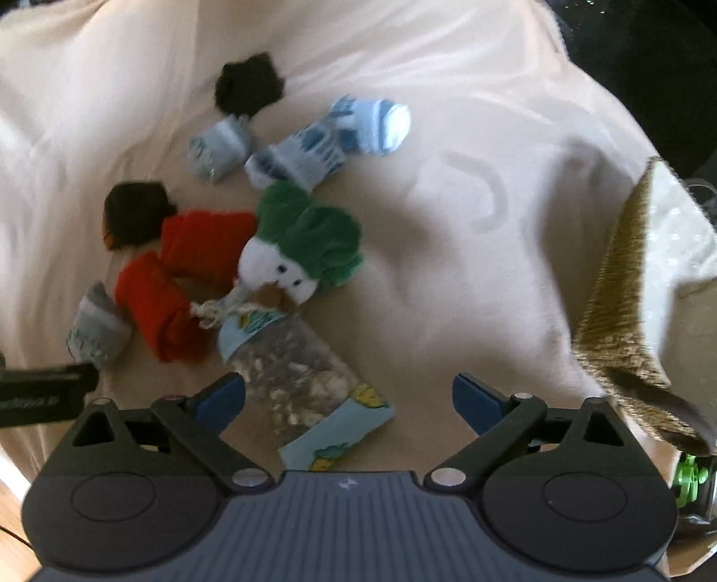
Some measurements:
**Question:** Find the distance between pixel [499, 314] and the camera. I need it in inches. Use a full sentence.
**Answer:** The distance from the camera to pixel [499, 314] is 9.2 in.

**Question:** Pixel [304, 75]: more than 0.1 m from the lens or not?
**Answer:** yes

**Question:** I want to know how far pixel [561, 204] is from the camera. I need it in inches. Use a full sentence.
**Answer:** The camera is separated from pixel [561, 204] by 10.6 in.

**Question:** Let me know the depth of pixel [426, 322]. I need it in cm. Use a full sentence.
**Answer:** From where the picture was taken, pixel [426, 322] is about 23.1 cm away.

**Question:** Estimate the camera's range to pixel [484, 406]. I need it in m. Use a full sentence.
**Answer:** The camera is separated from pixel [484, 406] by 0.101 m.

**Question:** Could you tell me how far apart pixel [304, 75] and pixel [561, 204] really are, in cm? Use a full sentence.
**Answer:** Pixel [561, 204] lies at a distance from pixel [304, 75] of about 32.1 cm.

